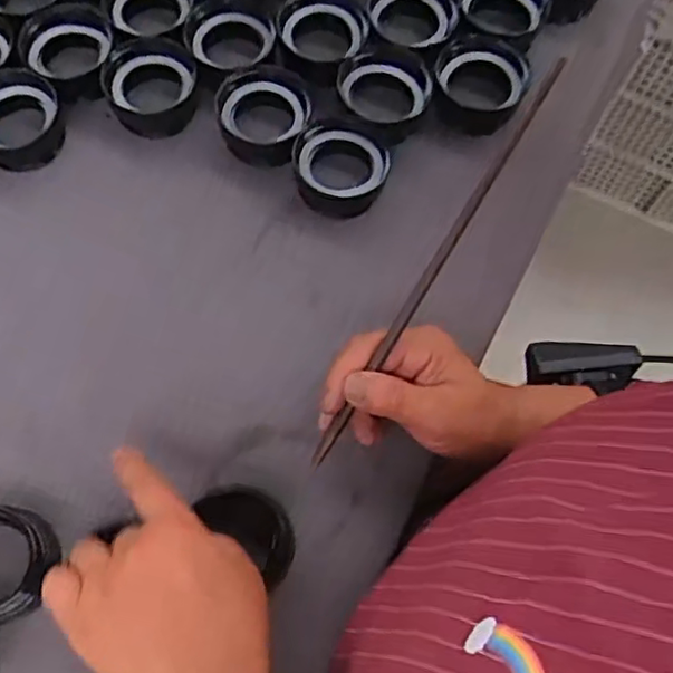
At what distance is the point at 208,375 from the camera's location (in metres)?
0.48

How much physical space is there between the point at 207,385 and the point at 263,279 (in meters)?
0.09

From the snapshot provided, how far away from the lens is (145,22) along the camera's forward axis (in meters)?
0.59

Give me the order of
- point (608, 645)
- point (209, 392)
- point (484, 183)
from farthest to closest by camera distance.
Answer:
point (209, 392)
point (484, 183)
point (608, 645)

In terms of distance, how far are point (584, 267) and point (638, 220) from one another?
0.11 meters

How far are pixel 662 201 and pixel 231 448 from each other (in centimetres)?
103.2

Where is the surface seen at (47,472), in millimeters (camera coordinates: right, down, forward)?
(-186, 87, 444)

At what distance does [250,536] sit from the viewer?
0.41m

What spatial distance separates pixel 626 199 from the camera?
1.26m

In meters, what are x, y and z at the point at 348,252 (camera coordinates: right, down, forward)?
(0.008, -0.058, 0.516)

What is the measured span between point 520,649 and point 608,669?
0.03 m

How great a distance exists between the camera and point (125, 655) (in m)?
0.31

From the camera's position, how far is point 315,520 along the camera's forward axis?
1.406 feet

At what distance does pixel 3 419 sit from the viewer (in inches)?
17.80

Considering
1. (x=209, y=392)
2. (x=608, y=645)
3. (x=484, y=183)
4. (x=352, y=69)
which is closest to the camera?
(x=608, y=645)

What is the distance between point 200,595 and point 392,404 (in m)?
0.14

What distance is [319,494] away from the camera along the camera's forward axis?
43.8 cm

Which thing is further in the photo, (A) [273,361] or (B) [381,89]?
(B) [381,89]

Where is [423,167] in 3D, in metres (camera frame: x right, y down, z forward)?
(0.062, -0.120, 0.531)

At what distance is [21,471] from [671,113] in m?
1.03

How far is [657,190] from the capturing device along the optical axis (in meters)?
1.22

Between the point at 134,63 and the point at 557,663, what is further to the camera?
the point at 134,63
